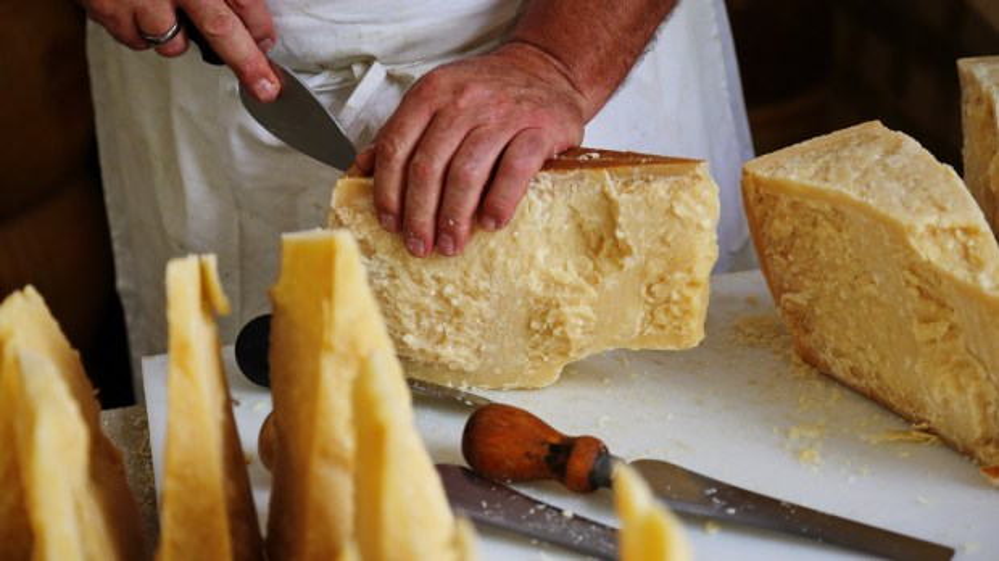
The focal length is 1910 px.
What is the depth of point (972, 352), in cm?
114.1
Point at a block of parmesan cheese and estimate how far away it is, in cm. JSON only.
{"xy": [550, 271], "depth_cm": 122.8}
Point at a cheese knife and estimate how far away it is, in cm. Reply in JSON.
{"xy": [289, 112], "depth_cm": 132.6}
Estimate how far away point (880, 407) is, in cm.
121.8
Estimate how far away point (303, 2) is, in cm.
140.3
